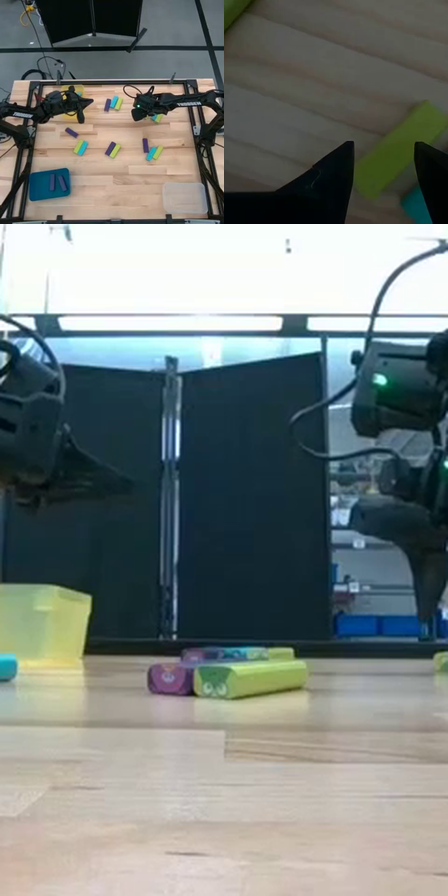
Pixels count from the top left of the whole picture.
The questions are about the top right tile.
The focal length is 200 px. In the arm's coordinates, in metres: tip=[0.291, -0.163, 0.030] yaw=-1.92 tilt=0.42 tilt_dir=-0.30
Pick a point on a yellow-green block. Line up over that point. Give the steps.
Yellow-green block: at (400, 149)
Where the gripper would land: (382, 142)
Gap right in the picture ≈ 0.011 m
Gap up in the picture ≈ -0.004 m
Picture right, in the arm's axes = (cos(yaw), sin(yaw)) = (cos(-1.92), sin(-1.92)) = (-0.342, -0.940)
Picture up, in the arm's axes = (-sin(yaw), cos(yaw)) = (0.940, -0.342)
Move = gap right · picture right + gap up · picture up = 0.011 · (-0.342, -0.940) + (-0.004) · (0.940, -0.342) = (-0.008, -0.009) m
Goal = tip + move = (0.291, -0.163) + (-0.008, -0.009) = (0.283, -0.172) m
Distance to move = √((-0.008)² + (-0.009)²) = 0.012 m
Lined up already (within 0.02 m)? 0.012 < 0.02, so yes
